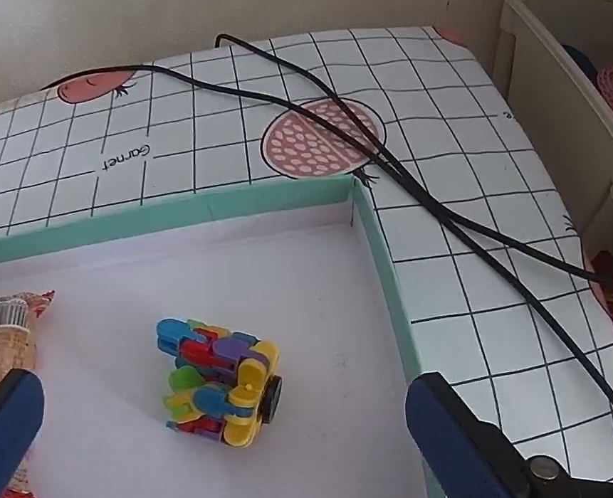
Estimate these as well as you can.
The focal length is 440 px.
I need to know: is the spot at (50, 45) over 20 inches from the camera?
No.
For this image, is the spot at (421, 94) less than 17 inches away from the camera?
Yes.
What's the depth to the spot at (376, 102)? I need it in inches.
9.7 inches.
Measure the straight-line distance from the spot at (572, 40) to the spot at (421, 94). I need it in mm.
236 millimeters.
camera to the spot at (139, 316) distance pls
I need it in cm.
17.7 centimeters.
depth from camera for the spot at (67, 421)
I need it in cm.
15.2 centimeters.
